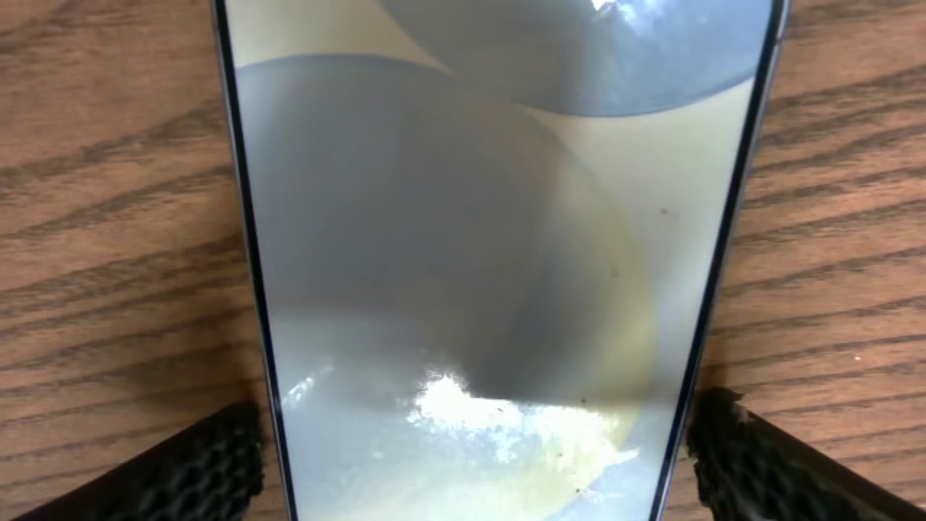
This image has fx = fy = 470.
Your fingertips get to the phone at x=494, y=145 if you move the hand 0.005 m right, 0.057 m up and 0.003 m back.
